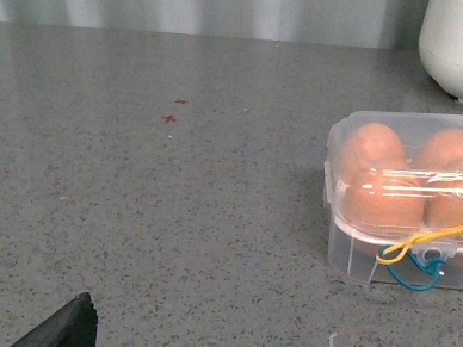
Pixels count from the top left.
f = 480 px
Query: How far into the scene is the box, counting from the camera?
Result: 9.2 inches
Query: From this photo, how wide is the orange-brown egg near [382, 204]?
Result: 1.6 inches
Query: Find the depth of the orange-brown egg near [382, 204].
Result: 9.2 inches
